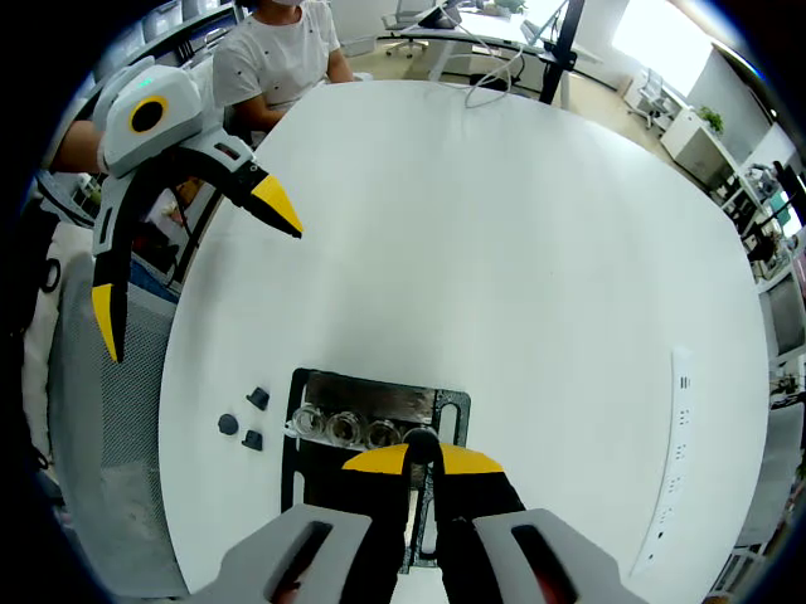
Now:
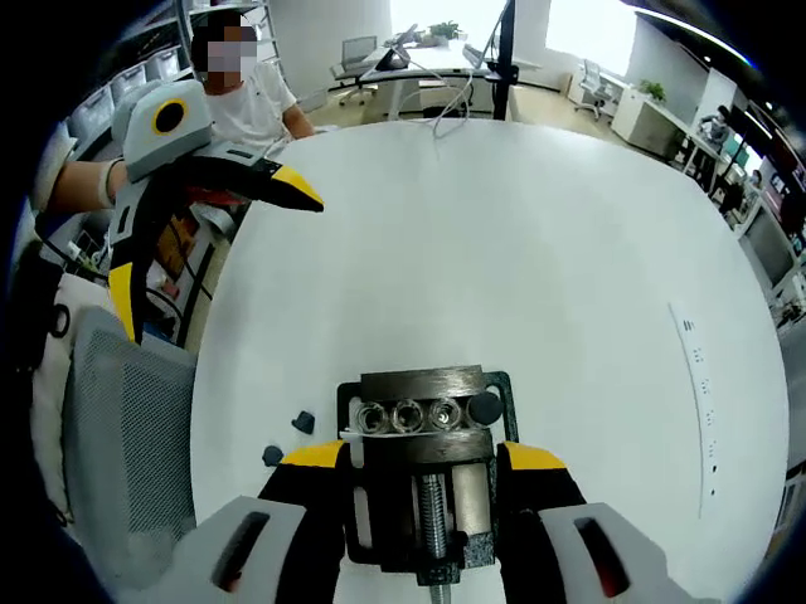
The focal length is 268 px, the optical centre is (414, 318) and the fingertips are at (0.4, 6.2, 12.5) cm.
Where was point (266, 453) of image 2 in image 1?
[222, 420]
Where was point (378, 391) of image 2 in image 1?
[323, 395]
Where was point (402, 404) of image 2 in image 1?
[340, 417]
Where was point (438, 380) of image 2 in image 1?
[386, 398]
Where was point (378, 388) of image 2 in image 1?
[323, 392]
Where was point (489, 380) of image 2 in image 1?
[448, 399]
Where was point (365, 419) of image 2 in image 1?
[306, 419]
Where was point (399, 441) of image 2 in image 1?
[331, 448]
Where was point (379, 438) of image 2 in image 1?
[315, 441]
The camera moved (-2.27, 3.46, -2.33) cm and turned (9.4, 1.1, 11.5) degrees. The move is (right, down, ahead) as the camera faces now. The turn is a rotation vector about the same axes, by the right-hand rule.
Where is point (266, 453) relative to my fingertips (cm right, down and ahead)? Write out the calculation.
Same point in image 1: (222, 420)
Lens distortion: too large to triangulate
Depth by eye ≈ 17.5 cm
Right of the camera ≈ -12.1 cm
Down from the camera ≈ 11.1 cm
From the fingertips = (right, down, depth) − fingertips = (-12.1, 11.1, 17.5) − (0.4, 6.2, 12.5) = (-12.5, 4.9, 5.0) cm
Would closing now pinch that exact spot? no
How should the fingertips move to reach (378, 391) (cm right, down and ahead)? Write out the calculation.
Same point in image 1: (323, 395)
Lens distortion: small
With the camera's turn undone = (323, 395) rotated by (-9.4, -1.1, -11.5) degrees = (334, 465)
Shift in y = 465 − 391 = 74 px
Pixels from centre = 465 − 318 = 147 px
Depth = (focal length × move down − pixels from centre × move ahead) / shift = (268 × 3.46 − 147 × (-2.33)) / 74 = (927.28 − (-342.51)) / 74 = 1269.79 / 74 = 17.2 cm
Right of the camera ≈ -2.4 cm
Down from the camera ≈ 4.9 cm
From the fingertips = (right, down, depth) − fingertips = (-2.4, 4.9, 17.2) − (0.4, 6.2, 12.5) = (-2.8, -1.3, 4.7) cm
Would closing now pinch that exact spot? no
